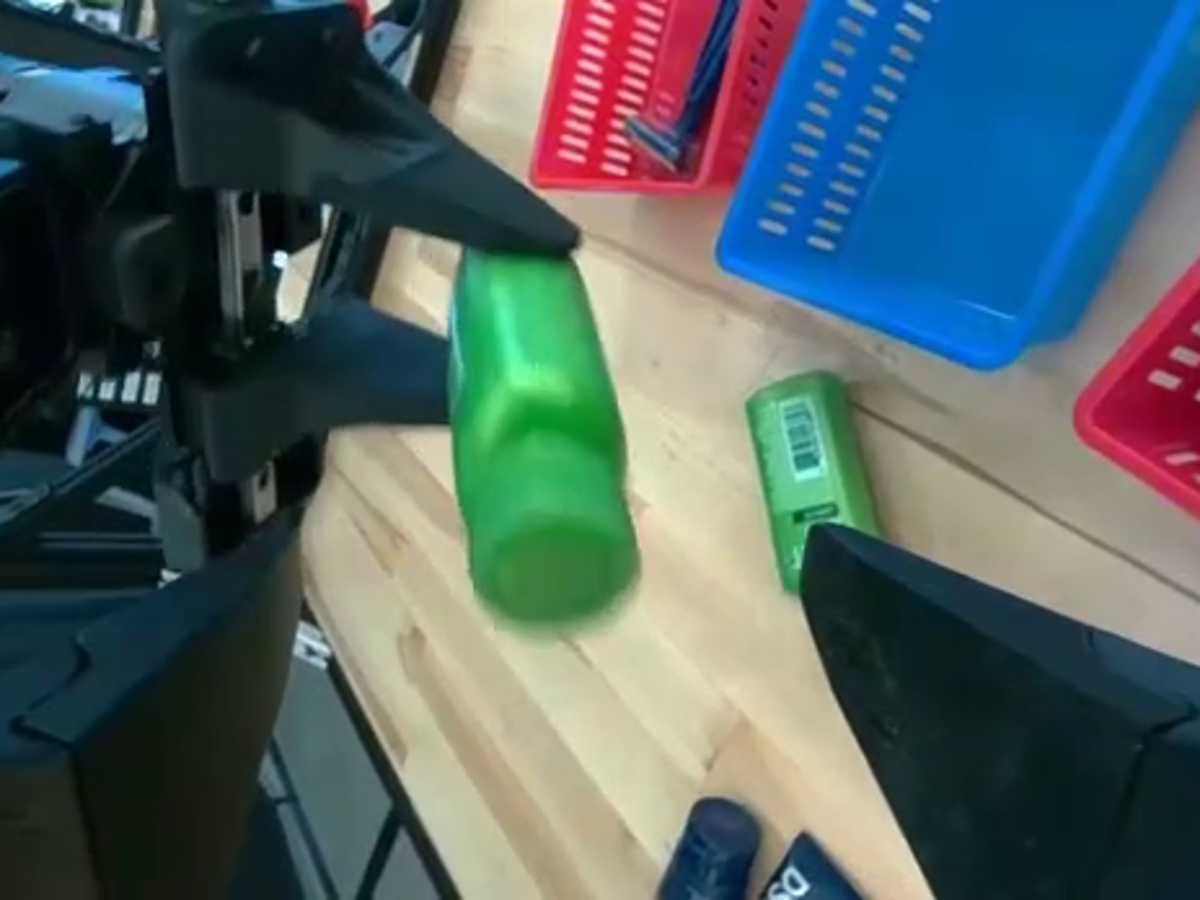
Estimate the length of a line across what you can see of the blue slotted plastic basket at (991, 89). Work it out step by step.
Physical size ≈ 11.5 cm
Opposite edges: (796, 43), (1155, 183)
Size in pixels = sqrt((1155 - 796)^2 + (183 - 43)^2) = 385 px
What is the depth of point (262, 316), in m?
0.219
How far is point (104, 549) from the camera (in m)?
0.637
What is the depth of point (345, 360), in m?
0.207
